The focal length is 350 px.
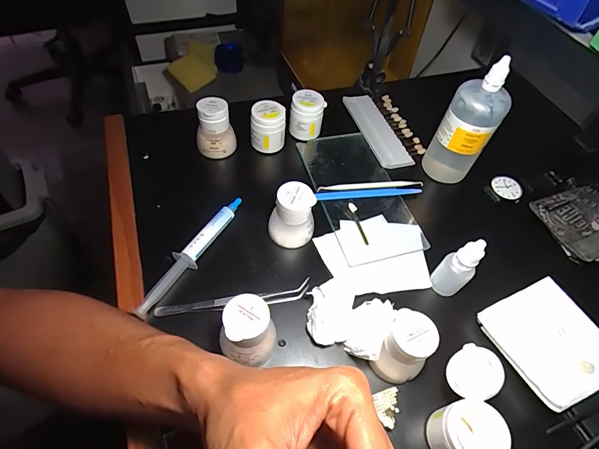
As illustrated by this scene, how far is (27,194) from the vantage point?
868 millimetres

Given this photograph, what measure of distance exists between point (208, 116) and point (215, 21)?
780 millimetres

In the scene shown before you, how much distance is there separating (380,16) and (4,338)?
0.522 meters

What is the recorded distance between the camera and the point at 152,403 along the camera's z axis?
22.4 cm

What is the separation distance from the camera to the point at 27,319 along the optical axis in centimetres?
27.0

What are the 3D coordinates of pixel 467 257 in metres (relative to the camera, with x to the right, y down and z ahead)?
(0.156, 0.030, 0.329)

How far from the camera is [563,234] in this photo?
1.327 ft

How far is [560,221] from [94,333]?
48.2 cm

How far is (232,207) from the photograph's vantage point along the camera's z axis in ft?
1.314

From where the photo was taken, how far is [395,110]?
1.754 feet

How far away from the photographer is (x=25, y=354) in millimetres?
265

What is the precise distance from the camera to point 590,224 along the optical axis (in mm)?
400

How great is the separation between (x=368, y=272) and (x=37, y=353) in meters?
0.292

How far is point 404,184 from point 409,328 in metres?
0.215

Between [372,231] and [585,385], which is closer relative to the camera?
[585,385]

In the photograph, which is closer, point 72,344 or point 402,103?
point 72,344

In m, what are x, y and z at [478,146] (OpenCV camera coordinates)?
(0.208, -0.091, 0.412)

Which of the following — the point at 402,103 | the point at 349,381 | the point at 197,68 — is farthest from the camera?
the point at 197,68

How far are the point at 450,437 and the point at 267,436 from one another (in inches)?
6.79

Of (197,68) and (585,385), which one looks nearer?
(585,385)

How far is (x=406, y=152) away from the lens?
1.594 ft

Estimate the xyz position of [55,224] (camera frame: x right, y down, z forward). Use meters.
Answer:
(-0.707, 0.001, 1.027)

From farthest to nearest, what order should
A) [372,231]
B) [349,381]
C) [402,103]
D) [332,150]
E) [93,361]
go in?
[402,103]
[332,150]
[372,231]
[93,361]
[349,381]
